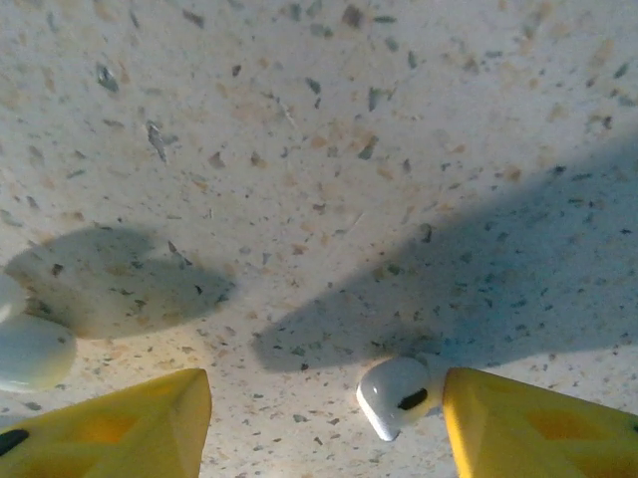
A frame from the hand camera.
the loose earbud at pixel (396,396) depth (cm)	9.0
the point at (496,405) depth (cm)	6.9
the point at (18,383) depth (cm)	7.9
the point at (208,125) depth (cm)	6.7
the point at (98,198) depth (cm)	7.3
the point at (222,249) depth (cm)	8.0
